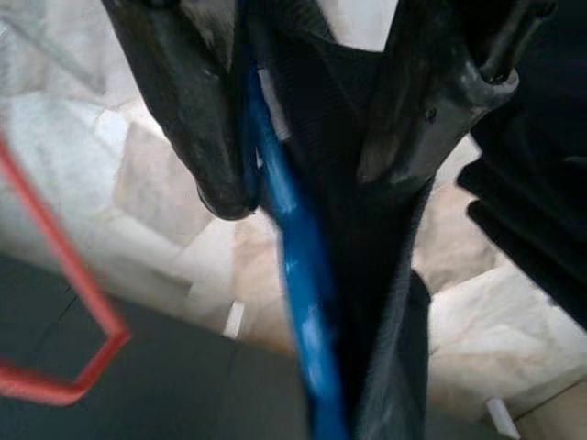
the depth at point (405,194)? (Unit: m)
Depth: 0.078 meters.
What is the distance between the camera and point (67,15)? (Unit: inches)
Looks like 30.8 inches.
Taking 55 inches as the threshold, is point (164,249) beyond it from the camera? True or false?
False.
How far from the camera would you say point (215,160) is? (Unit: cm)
It's 7.0 centimeters away.
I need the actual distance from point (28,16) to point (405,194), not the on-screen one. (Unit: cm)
It's about 103.7 centimeters.
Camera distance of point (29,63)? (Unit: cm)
That's 84.2 centimeters.
